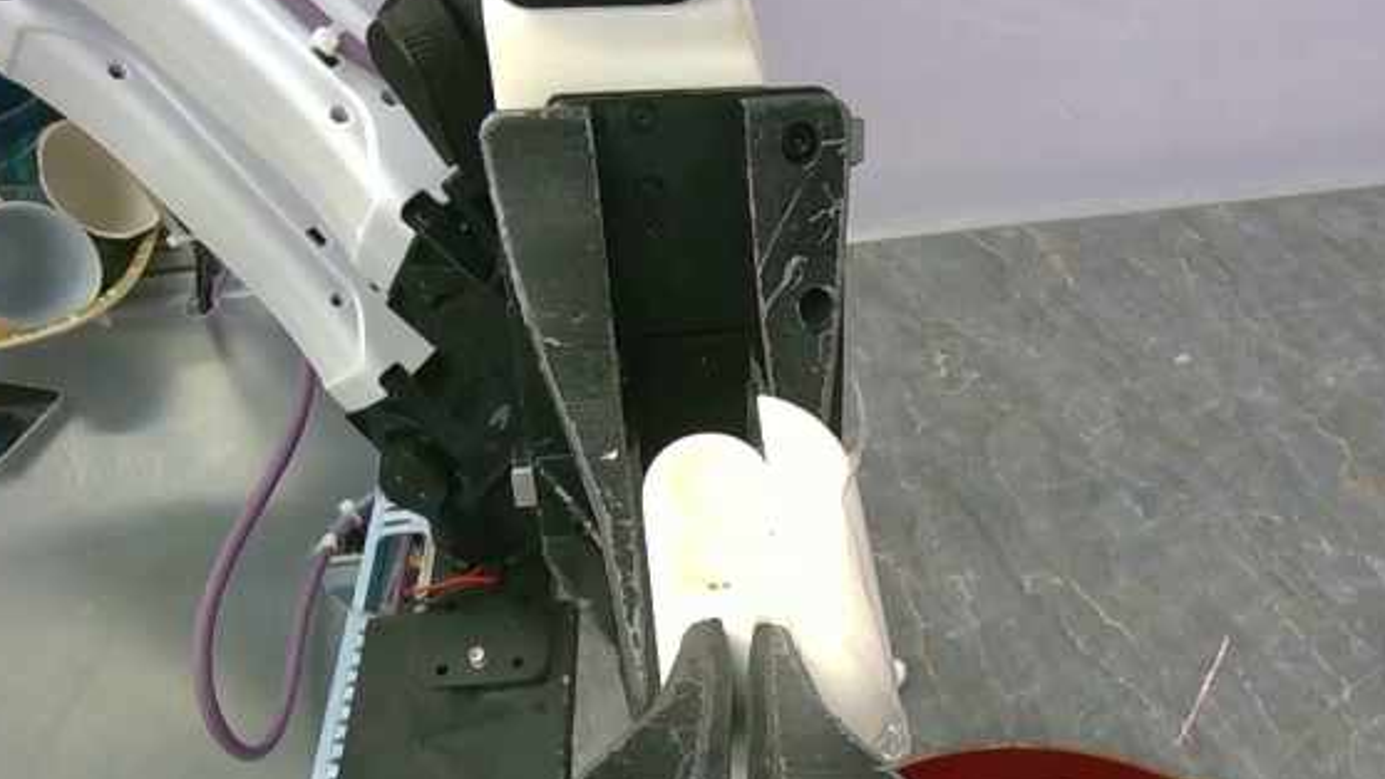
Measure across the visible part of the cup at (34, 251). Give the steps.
Actual span ≈ 8.2 cm
Endpoints: (34, 204), (34, 326)
Span in pixels = 326 − 204 = 122 px
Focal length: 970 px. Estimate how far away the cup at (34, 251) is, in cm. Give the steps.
Distance = focal length × actual span / span in pixels = 970 × 8.2 / 122 = 65.2 cm
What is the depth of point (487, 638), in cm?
51.0
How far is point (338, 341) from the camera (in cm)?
41.6
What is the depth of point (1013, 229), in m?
0.699
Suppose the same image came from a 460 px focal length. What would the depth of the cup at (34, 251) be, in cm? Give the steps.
Distance = focal length × actual span / span in pixels = 460 × 8.2 / 122 = 30.9 cm
